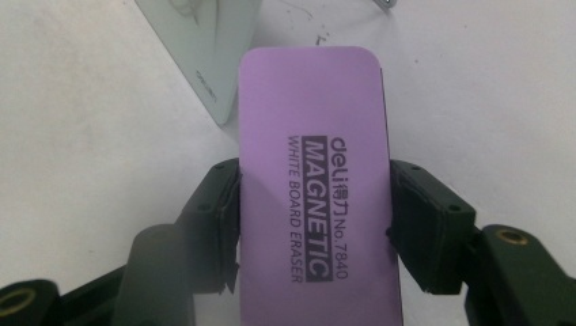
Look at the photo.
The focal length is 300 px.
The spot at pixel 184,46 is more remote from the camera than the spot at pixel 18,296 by 11.2 cm.
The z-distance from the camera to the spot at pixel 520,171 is 16.5 cm.
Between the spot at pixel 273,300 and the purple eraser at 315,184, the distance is 3.3 cm.
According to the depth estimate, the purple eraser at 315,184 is 8.2 cm from the camera.
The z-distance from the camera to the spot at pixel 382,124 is 8.4 cm.
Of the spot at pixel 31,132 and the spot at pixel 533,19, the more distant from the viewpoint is the spot at pixel 533,19.
